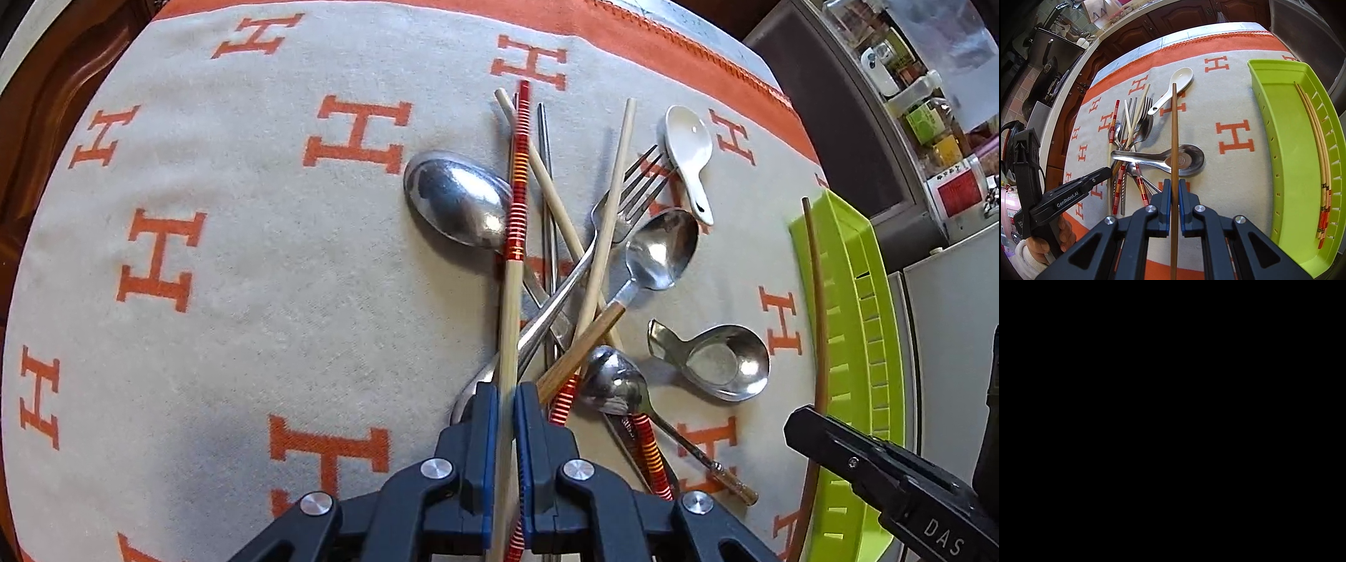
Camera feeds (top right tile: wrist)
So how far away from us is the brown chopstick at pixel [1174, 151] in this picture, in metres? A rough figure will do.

It's 0.13 m away.

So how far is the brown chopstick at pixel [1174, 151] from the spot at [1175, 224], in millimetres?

The distance is about 68 mm.

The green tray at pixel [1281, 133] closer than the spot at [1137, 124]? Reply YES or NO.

YES

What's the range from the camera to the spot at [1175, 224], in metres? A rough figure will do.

It's 0.10 m away.

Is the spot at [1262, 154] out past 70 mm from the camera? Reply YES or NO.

YES

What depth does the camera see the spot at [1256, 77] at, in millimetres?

I'd estimate 117 mm.

